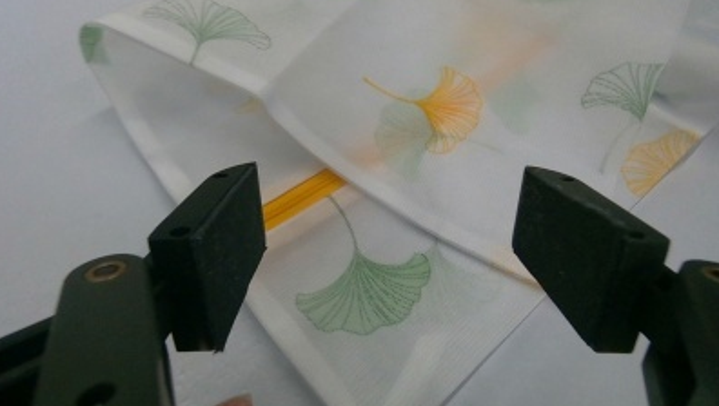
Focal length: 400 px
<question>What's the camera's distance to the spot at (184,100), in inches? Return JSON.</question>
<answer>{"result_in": 8.3}</answer>
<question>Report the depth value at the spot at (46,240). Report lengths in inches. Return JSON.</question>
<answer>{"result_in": 6.8}</answer>
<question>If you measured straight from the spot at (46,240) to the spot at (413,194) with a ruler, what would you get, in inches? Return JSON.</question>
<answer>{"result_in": 6.4}</answer>
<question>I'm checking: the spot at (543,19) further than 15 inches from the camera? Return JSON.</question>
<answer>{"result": false}</answer>
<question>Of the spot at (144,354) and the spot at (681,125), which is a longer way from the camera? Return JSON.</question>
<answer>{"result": "spot at (681,125)"}</answer>
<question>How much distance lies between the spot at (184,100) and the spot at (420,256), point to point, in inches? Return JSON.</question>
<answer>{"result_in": 5.9}</answer>
